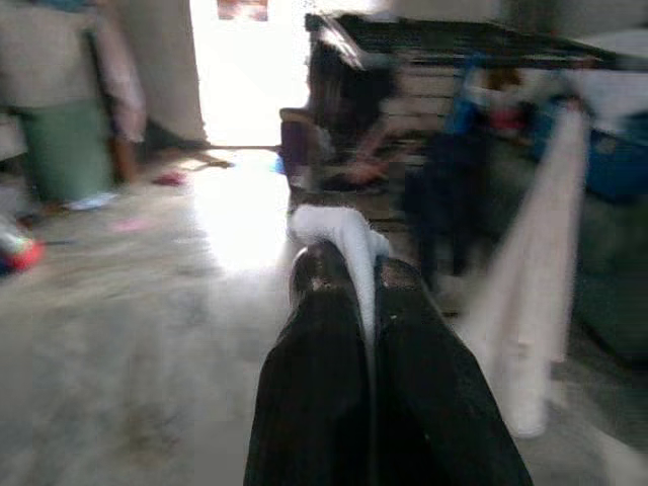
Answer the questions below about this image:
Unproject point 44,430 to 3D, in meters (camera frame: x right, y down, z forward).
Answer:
(-0.667, 0.439, 0.953)

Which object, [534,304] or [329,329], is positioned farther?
[534,304]

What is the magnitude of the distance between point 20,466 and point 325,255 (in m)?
1.145

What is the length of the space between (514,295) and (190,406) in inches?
31.92

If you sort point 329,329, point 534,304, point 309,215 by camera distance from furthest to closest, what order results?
point 534,304 → point 309,215 → point 329,329

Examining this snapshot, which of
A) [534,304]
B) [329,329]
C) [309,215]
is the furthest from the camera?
[534,304]

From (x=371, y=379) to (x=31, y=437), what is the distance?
3.905 feet

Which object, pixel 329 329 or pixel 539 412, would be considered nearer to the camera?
pixel 329 329

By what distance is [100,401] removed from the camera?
102.7 cm

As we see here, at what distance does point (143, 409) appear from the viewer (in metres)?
1.009

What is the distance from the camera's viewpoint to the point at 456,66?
0.805 meters

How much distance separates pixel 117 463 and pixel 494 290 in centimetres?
90.1

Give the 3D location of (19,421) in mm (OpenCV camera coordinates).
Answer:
(-737, 425, 972)

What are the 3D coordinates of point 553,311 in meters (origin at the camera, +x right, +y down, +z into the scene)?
(0.461, 0.142, 0.847)

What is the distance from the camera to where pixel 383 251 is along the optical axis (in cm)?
8.4

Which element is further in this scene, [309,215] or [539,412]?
[539,412]

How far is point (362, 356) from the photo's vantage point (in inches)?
2.53

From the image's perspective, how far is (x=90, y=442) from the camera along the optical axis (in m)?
0.928

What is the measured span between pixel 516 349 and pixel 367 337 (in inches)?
37.11

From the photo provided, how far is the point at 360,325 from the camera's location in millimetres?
69

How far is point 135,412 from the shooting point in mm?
1000

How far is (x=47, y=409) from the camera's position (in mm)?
1002

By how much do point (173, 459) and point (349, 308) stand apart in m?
1.013
